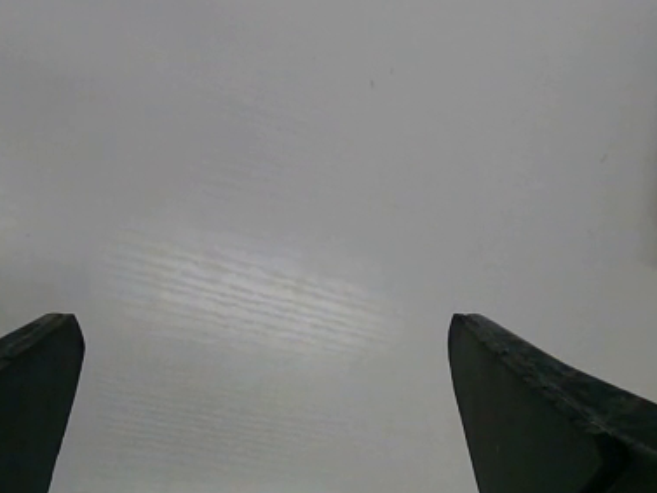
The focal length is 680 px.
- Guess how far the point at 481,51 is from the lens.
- ~39.7 cm
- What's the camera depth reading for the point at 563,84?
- ~43.2 cm
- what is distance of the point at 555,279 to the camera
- ~42.4 cm
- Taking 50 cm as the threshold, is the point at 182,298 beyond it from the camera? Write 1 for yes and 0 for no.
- 0
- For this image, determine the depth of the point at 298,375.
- ~33.1 cm
